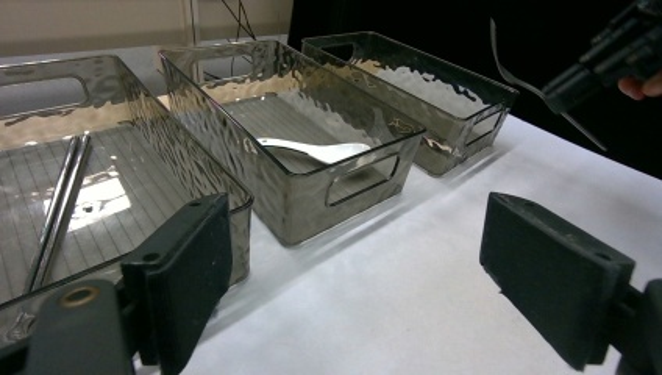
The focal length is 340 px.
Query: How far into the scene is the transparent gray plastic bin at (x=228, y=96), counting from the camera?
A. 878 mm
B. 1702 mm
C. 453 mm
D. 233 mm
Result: C. 453 mm
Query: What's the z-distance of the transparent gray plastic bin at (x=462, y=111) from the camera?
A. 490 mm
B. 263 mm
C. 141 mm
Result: A. 490 mm
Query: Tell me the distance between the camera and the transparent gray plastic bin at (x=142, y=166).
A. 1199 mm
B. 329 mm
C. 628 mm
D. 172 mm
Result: B. 329 mm
